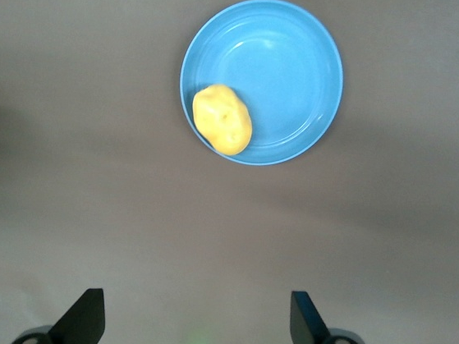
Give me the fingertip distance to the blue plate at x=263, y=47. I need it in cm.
33cm
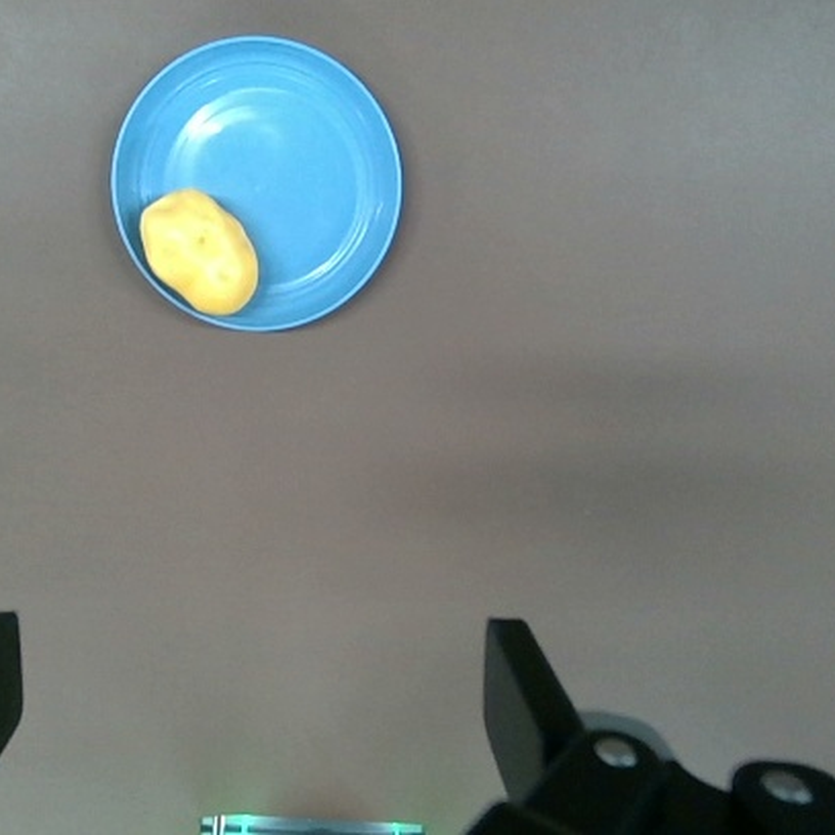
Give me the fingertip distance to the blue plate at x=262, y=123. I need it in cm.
45cm
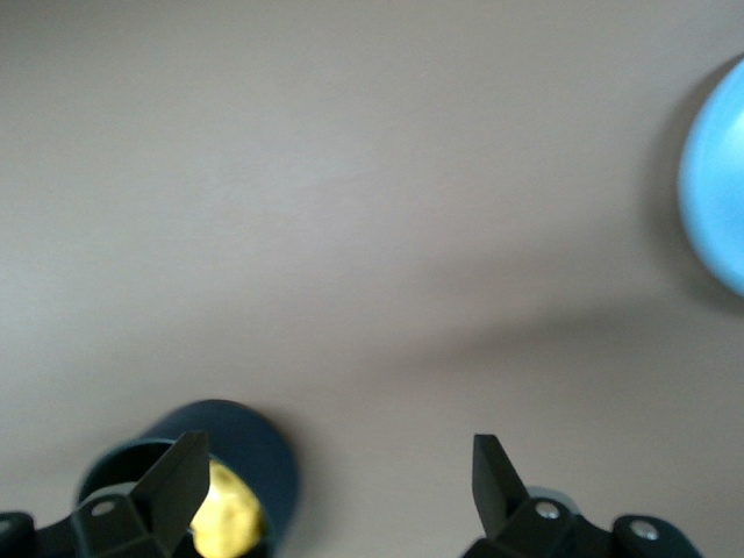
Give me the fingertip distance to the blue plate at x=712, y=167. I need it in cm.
33cm
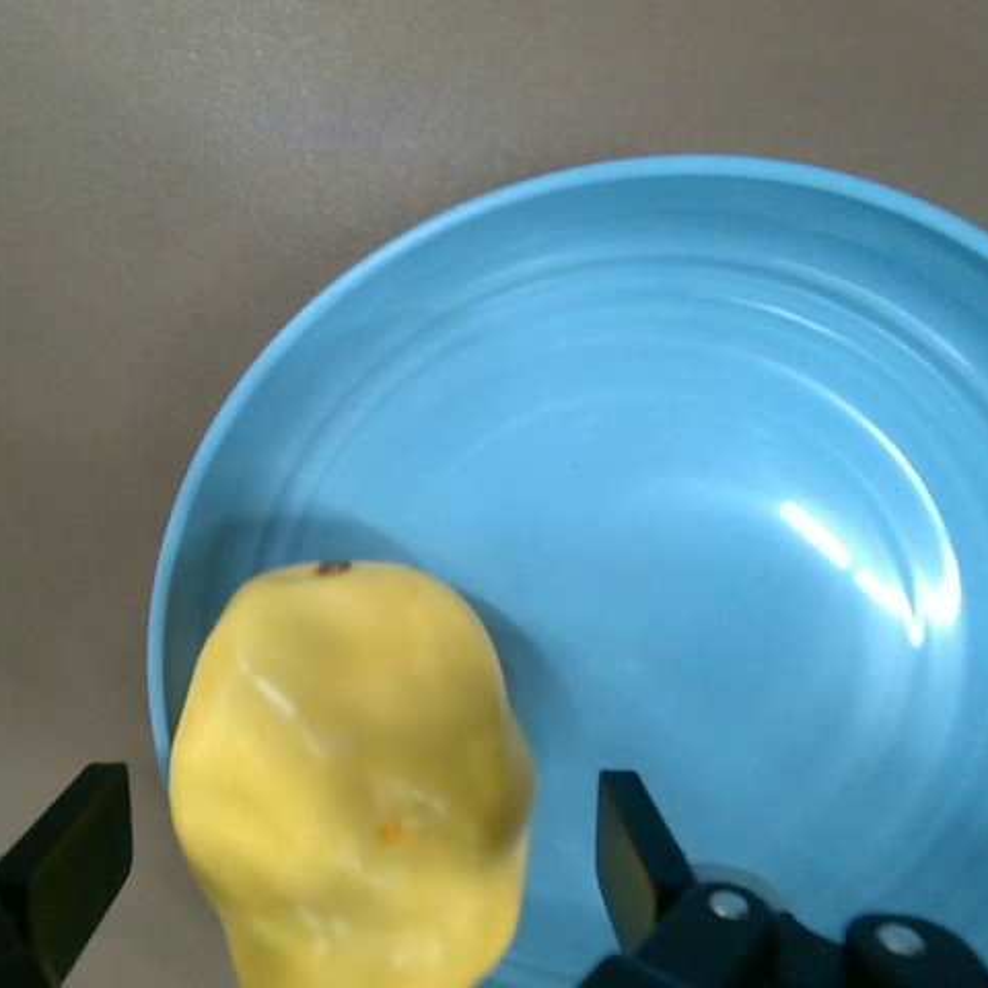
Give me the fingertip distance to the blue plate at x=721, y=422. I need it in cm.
10cm
